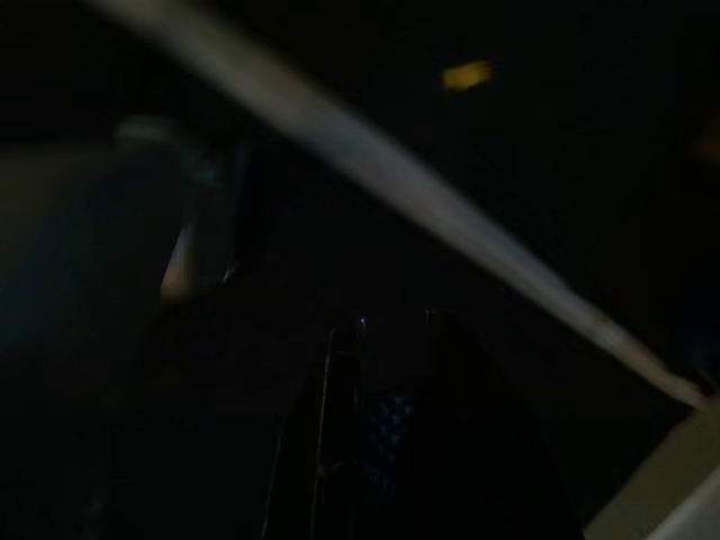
Prompt: Could you estimate how far the pale strip at (371, 168) is from the camera in cm?
Response: 56.5

Prompt: the depth at the spot at (393, 494) in cm?
Response: 6.8

Prompt: Tell me how far into the scene the spot at (380, 435) sits, measured from the camera. Answer in cm.
Response: 7.5

